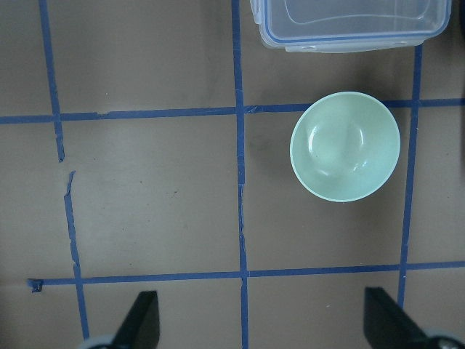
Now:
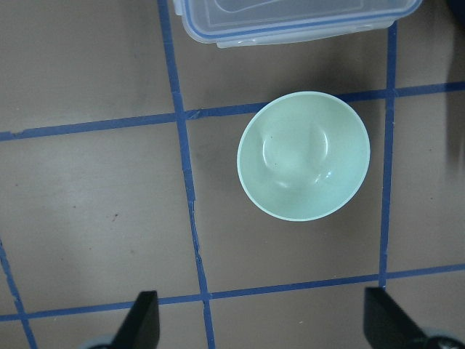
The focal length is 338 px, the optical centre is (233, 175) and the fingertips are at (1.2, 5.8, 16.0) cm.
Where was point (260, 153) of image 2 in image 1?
[306, 144]
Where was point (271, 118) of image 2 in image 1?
[317, 115]
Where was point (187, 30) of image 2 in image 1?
[263, 36]
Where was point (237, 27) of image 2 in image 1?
[303, 36]
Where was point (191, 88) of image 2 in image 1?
[251, 87]
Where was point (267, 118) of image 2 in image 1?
[314, 114]
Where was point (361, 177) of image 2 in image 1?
[391, 168]
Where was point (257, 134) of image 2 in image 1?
[305, 127]
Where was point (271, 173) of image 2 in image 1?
[313, 162]
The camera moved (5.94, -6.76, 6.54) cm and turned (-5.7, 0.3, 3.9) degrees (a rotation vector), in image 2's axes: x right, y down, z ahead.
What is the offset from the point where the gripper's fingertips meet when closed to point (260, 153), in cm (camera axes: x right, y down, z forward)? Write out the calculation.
Same point in image 1: (306, 144)
Lens distortion: small
Corrected for the turn = (306, 144) rotated by (5.7, -0.3, -3.9) degrees = (302, 105)
Disparity in y = 105 - 153 = -48 px
Pixels from centre = 105 - 175 = -70 px
Depth = (focal length · move down - pixels from centre · move ahead) / disparity = (338 · (-6.76) - (-70) · 6.54) / (-48) = (-2284.88 - (-457.8)) / (-48) = -1827.08 / (-48) = 38.1 cm
Right of the camera = (x - centre x) · depth / focal length = (260 - 233) · 38.1 / 338 = 3.0 cm
Down from the camera = (y - centre y) · depth / focal length = (153 - 175) · 38.1 / 338 = -2.5 cm
From the fingertips = (right, down, depth) - fingertips = (3.0, -2.5, 38.1) - (1.2, 5.8, 16.0) = (1.8, -8.3, 22.1) cm
Between the fingers? no
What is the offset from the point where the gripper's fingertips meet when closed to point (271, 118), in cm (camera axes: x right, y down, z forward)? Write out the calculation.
Same point in image 1: (317, 115)
Lens distortion: small
Corrected for the turn = (317, 115) rotated by (5.7, -0.3, -3.9) degrees = (312, 74)
Disparity in y = 74 - 118 = -44 px
Pixels from centre = 74 - 175 = -101 px
Depth = (focal length · move down - pixels from centre · move ahead) / disparity = (338 · (-6.76) - (-101) · 6.54) / (-44) = (-2284.88 - (-660.54)) / (-44) = -1624.34 / (-44) = 36.9 cm
Right of the camera = (x - centre x) · depth / focal length = (271 - 233) · 36.9 / 338 = 4.1 cm
Down from the camera = (y - centre y) · depth / focal length = (118 - 175) · 36.9 / 338 = -6.2 cm
From the fingertips = (right, down, depth) - fingertips = (4.1, -6.2, 36.9) - (1.2, 5.8, 16.0) = (2.9, -12.0, 20.9) cm
Between the fingers? no
